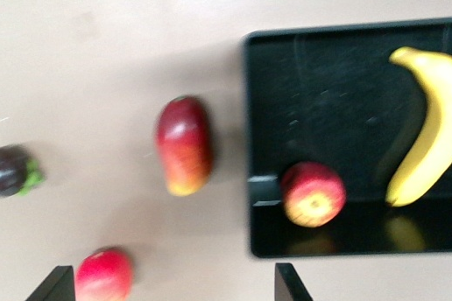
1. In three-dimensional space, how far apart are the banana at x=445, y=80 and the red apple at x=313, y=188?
roughly 17.3 cm
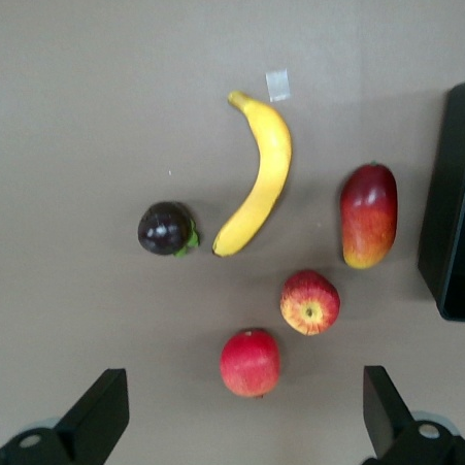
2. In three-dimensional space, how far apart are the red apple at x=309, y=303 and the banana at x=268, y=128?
roughly 19.9 cm
